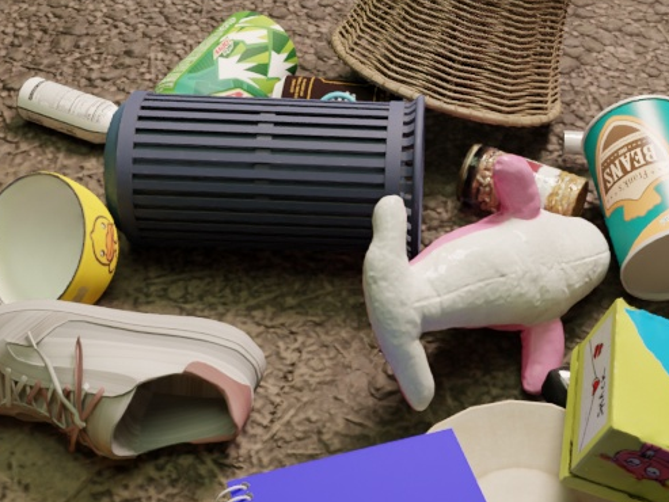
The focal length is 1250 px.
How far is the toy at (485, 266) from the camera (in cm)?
97.2
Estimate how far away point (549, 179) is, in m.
1.07
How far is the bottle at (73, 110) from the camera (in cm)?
113.7
